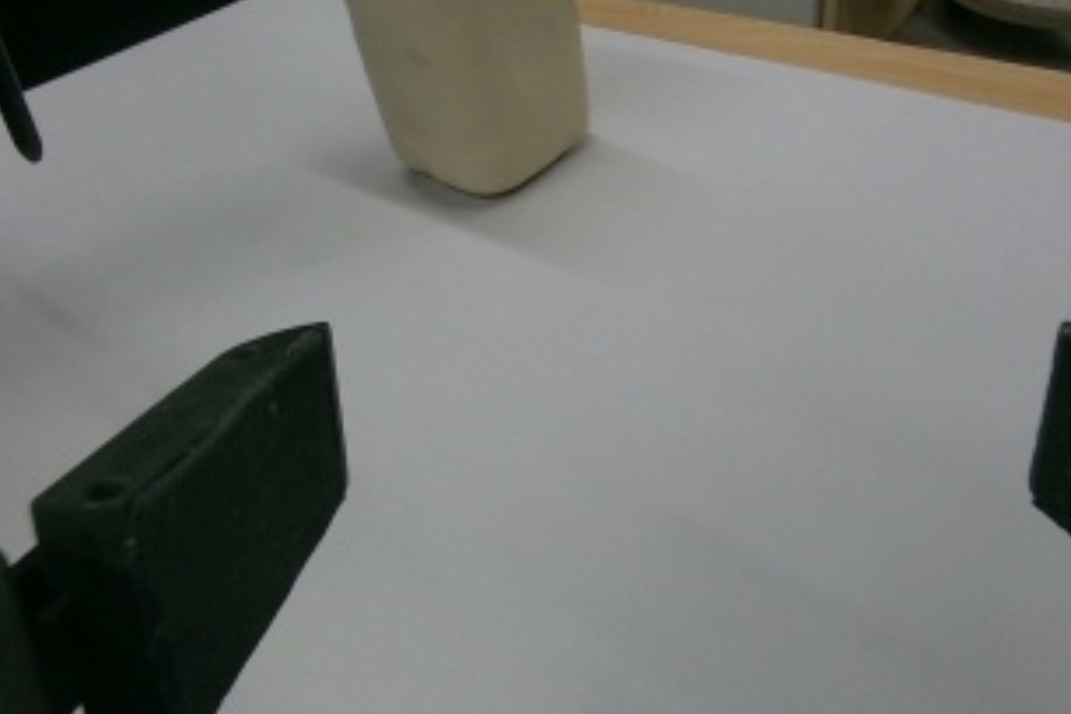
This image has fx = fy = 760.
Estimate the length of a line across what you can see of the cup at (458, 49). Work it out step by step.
Physical size ≈ 9.6 cm
Edge pixels: (367, 78), (575, 14)
Apparent size = √((575 − 367)² + (78 − 14)²) = 218 px
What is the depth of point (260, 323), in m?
0.304
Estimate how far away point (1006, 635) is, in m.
0.188
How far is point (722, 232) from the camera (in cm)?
32.0
